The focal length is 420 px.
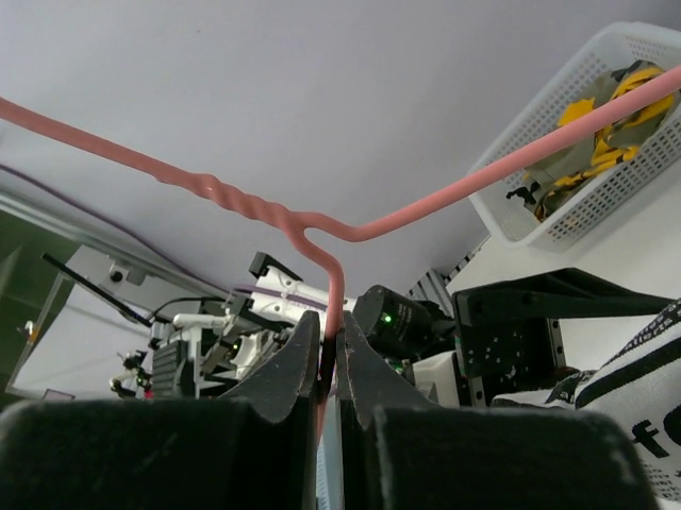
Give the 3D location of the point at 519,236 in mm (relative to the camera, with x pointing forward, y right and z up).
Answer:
(673, 290, 36)

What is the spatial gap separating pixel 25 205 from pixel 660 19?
1.182 metres

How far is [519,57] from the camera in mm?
734

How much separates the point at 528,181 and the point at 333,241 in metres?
0.397

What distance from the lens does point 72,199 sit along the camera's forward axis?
30.62 inches

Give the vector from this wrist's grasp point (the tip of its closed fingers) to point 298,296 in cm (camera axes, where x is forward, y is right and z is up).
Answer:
(36.2, -4.8, -2.7)

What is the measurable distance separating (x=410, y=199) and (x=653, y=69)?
444 millimetres

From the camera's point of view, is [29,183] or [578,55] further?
[29,183]

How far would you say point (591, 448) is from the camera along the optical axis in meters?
0.032

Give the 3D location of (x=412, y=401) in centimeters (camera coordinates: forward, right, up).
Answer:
(7.5, 1.3, -2.6)

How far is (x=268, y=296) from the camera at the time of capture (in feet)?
1.737

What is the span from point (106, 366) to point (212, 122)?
12.099 feet

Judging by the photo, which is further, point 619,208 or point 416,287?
point 416,287

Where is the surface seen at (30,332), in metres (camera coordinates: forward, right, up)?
(3.031, -2.281, -0.542)

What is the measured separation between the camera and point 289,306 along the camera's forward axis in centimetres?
51.1

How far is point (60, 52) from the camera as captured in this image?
2.129ft

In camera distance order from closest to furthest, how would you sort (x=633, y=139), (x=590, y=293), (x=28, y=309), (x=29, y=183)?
1. (x=590, y=293)
2. (x=633, y=139)
3. (x=29, y=183)
4. (x=28, y=309)

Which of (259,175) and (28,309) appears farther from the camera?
(28,309)

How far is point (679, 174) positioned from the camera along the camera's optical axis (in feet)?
1.866

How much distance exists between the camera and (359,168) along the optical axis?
2.667ft

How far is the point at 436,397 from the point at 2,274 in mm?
4302

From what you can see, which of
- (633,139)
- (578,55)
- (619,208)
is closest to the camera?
(633,139)

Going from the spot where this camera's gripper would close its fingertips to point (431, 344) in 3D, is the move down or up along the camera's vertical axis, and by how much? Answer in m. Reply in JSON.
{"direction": "down", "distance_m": 0.055}

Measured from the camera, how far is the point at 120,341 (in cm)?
384.9

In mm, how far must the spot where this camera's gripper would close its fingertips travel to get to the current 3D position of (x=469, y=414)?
116

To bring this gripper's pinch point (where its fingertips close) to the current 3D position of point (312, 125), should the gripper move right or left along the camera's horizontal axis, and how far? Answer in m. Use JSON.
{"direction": "left", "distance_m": 0.047}

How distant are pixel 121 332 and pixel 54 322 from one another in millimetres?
543
